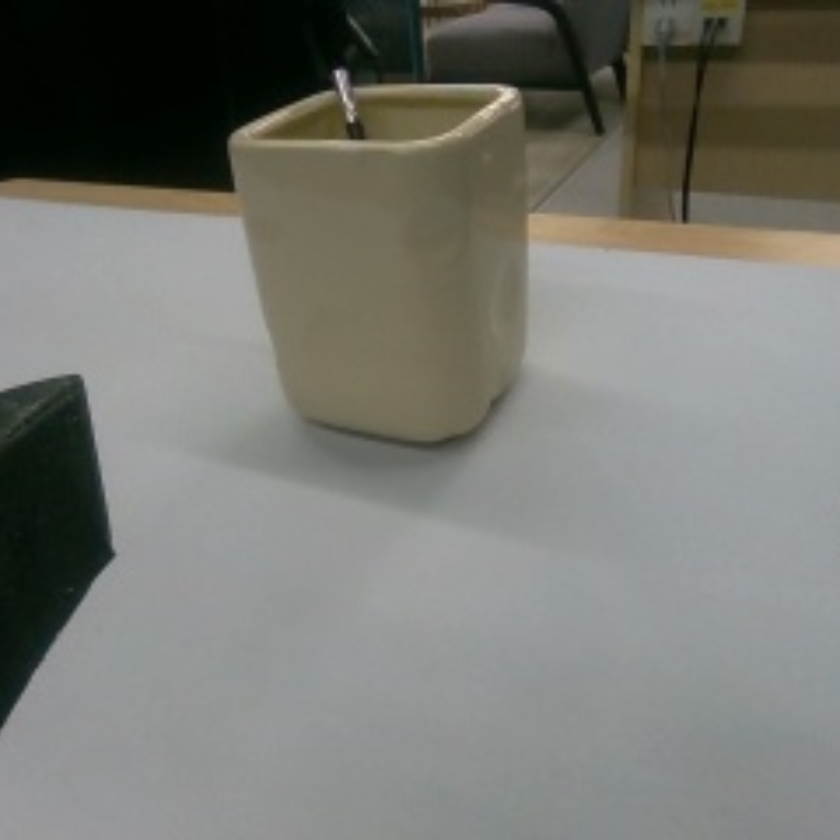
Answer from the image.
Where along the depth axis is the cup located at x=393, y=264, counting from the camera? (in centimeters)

About 23.1 centimeters from the camera.

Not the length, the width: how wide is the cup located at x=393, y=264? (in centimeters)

Looks like 9.7 centimeters.

